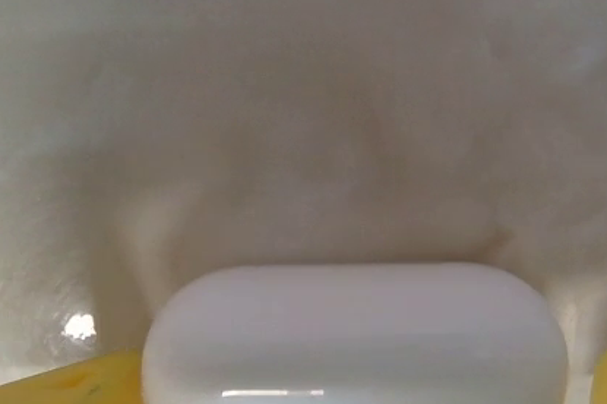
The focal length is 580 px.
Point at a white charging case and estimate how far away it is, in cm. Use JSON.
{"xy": [357, 385], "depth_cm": 7.3}
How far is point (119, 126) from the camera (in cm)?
8.2
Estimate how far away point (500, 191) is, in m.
0.09
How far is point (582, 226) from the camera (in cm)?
8.8
